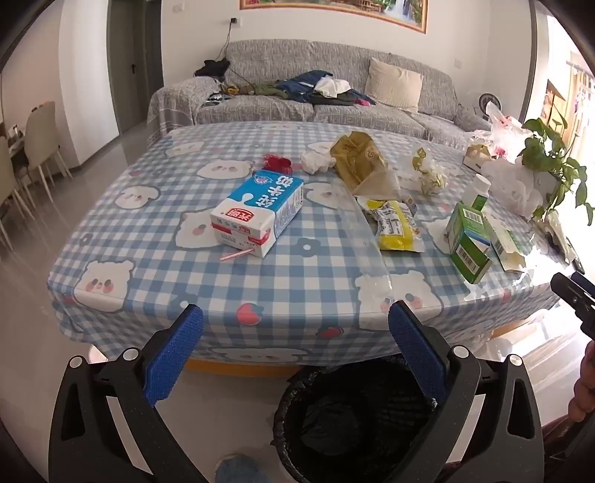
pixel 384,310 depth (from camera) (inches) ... 8
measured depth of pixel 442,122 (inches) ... 51
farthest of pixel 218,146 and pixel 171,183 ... pixel 218,146
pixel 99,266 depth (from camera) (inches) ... 9
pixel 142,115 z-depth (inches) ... 102
